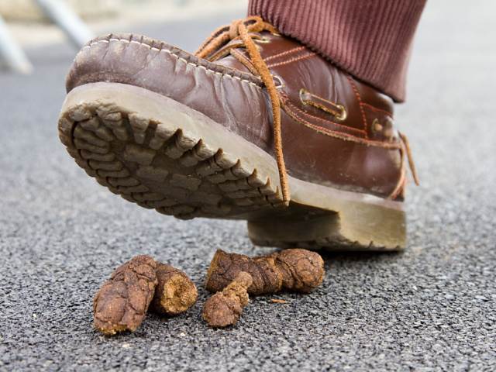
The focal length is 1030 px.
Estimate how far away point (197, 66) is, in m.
0.711
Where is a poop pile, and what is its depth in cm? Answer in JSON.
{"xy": [183, 292], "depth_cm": 69.0}
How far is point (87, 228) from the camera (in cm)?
94.1
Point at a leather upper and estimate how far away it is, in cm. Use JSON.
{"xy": [241, 104], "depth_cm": 72.4}
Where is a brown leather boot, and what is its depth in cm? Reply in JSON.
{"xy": [239, 135], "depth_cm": 72.0}
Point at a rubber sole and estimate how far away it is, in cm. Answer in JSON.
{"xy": [211, 173], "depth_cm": 69.1}
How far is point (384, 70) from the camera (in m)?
0.828
